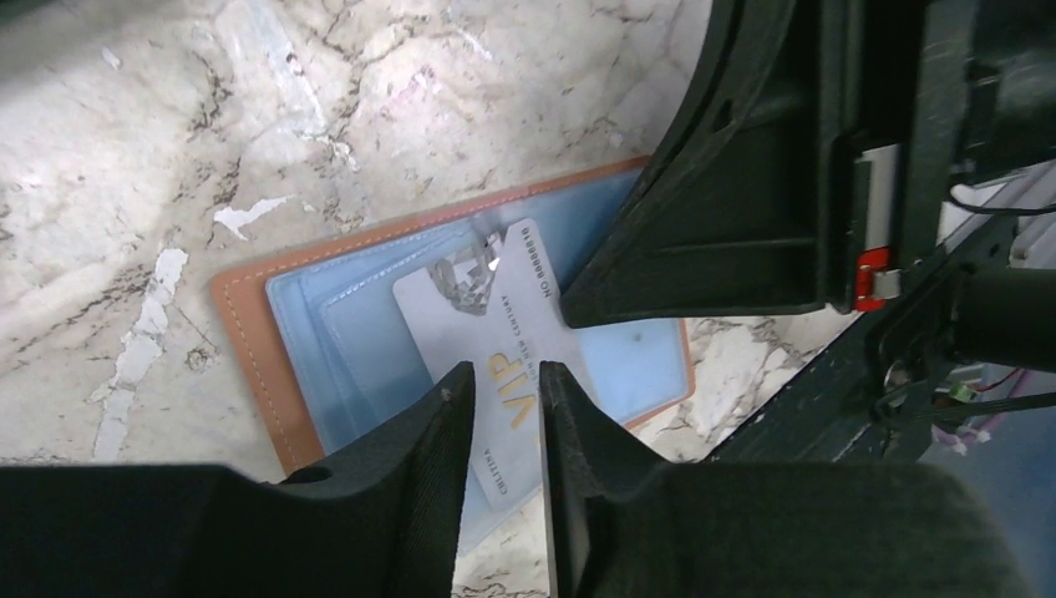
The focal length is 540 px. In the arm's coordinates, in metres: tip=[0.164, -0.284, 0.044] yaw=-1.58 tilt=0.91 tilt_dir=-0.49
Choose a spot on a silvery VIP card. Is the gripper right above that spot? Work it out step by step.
Silvery VIP card: pixel (478, 299)
Where the gripper would land: (458, 353)
Error right in the image ≈ 0.008 m
Error up in the image ≈ 0.017 m
Image right, in the arm's axes = (cos(yaw), sin(yaw)) = (cos(-1.58), sin(-1.58)) = (-0.009, -1.000)
Image up, in the arm's axes = (-sin(yaw), cos(yaw)) = (1.000, -0.009)
Move = error right × image right + error up × image up = 0.008 × (-0.009, -1.000) + 0.017 × (1.000, -0.009) = (0.017, -0.008) m
New position = tip + move = (0.164, -0.284) + (0.017, -0.008) = (0.181, -0.292) m
Distance to move = √(0.017² + (-0.008)²) = 0.019 m
Lined up (within 0.02 m)? 0.019 < 0.02, so yes
